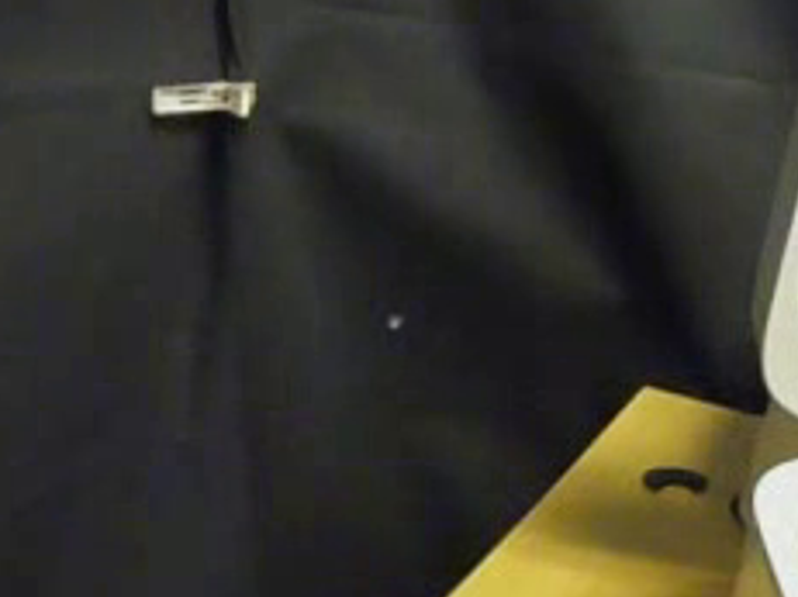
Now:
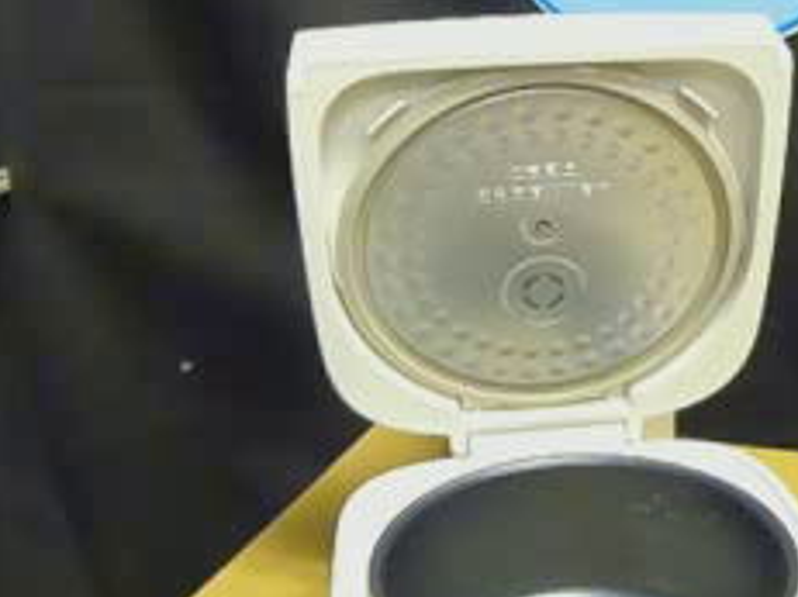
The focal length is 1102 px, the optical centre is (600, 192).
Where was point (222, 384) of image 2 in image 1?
[426, 348]
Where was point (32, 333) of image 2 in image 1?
[245, 265]
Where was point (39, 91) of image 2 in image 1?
[304, 6]
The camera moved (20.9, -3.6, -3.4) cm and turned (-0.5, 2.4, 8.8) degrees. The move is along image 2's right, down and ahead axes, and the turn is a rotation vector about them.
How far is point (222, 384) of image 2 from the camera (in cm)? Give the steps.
In image 1: (426, 348)
Lens distortion: too large to triangulate
Estimated depth: about 105.0 cm
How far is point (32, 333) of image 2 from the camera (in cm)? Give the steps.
In image 1: (245, 265)
Lens distortion: too large to triangulate
Estimated depth: about 98.8 cm
